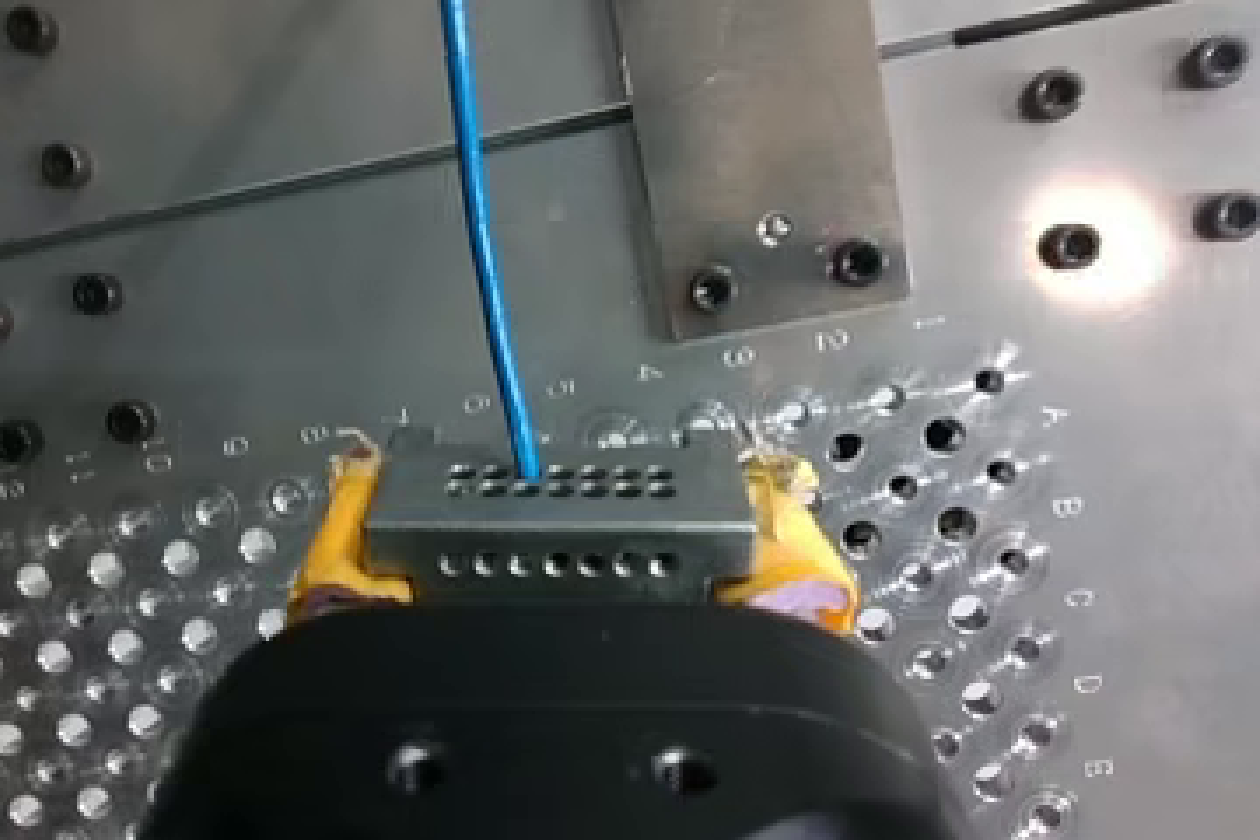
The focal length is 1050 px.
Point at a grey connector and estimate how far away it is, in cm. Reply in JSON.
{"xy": [554, 516], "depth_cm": 11.3}
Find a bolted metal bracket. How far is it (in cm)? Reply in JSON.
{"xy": [754, 159], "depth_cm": 22.4}
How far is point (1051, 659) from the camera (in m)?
0.251
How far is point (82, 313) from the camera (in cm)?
25.0
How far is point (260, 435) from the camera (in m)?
0.253
